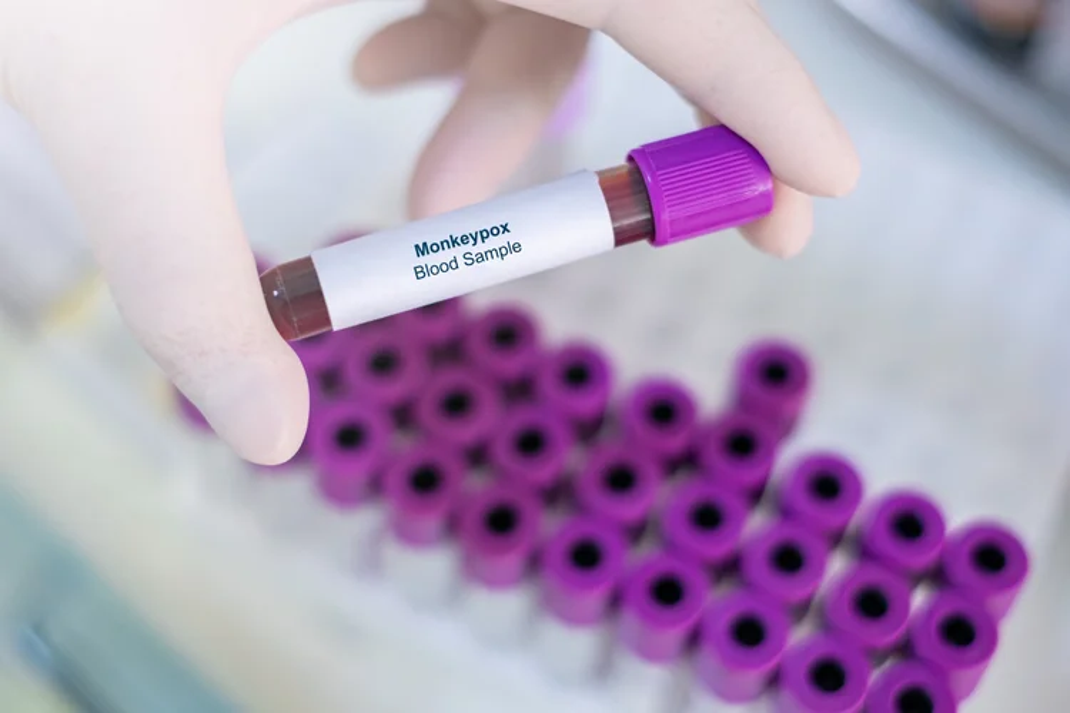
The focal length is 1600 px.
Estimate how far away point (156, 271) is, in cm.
21.9
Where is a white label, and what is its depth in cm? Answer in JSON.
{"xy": [464, 251], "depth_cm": 24.4}
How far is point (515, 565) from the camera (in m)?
0.309
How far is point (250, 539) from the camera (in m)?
0.321
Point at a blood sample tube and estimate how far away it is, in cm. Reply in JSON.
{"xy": [527, 234], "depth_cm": 24.6}
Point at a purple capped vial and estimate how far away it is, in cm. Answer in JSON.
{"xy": [955, 639], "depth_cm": 29.3}
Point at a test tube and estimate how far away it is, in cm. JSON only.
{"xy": [578, 598], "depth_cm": 30.1}
